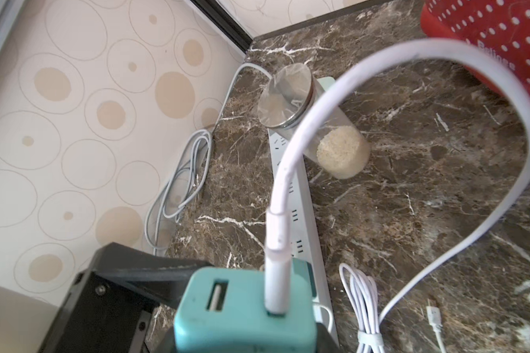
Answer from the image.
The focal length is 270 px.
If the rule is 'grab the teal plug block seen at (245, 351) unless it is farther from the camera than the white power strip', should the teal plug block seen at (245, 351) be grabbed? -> Yes.
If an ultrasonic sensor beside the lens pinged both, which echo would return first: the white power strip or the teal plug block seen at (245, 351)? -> The teal plug block.
